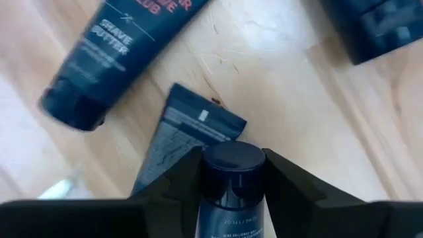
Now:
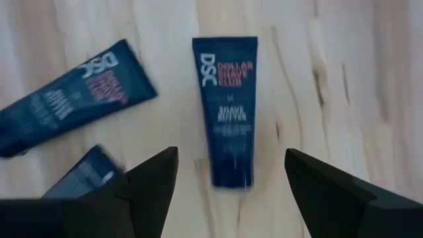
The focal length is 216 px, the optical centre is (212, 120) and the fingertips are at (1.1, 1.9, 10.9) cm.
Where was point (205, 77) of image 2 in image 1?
out of view
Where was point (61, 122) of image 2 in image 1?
[126, 60]
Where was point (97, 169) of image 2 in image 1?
[186, 112]
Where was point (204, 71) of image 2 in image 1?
out of view
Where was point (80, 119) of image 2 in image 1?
[145, 49]
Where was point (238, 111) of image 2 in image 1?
out of view
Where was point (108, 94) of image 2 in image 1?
[164, 1]
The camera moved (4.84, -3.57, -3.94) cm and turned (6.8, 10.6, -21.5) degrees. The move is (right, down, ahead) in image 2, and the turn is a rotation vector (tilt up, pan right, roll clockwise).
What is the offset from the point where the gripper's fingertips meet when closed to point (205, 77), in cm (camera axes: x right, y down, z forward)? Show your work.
Same point in image 1: out of view, so can't triangulate
Depth by eye ≈ 14.6 cm
Right of the camera = (x - centre x) · depth / focal length = (205 - 212) · 14.6 / 216 = -0.5 cm
Down from the camera = (y - centre y) · depth / focal length = (77 - 120) · 14.6 / 216 = -2.9 cm
Offset = (right, down, depth) - fingertips = (-0.5, -2.9, 14.6) - (1.1, 1.9, 10.9) = (-1.6, -4.8, 3.7) cm
If I closed now, would that point be between the fingertips? no
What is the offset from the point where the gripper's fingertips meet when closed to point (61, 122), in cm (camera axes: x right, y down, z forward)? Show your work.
Same point in image 1: (126, 60)
Lens distortion: small
With the camera's turn undone = (126, 60) rotated by (-6.8, -10.6, 21.5) degrees = (106, 47)
Shift in y = 47 - 122 = -75 px
Pixels from centre = 47 - 120 = -73 px
Depth = (focal length · move down - pixels from centre · move ahead) / shift = (216 · (-3.57) - (-73) · (-3.94)) / (-75) = (-771.12 - 287.62) / (-75) = -1058.74 / (-75) = 14.1 cm
Right of the camera = (x - centre x) · depth / focal length = (61 - 212) · 14.1 / 216 = -9.9 cm
Down from the camera = (y - centre y) · depth / focal length = (122 - 120) · 14.1 / 216 = 0.1 cm
Offset = (right, down, depth) - fingertips = (-9.9, 0.1, 14.1) - (1.1, 1.9, 10.9) = (-11.0, -1.8, 3.2) cm
If I closed now, would that point be between the fingertips? no
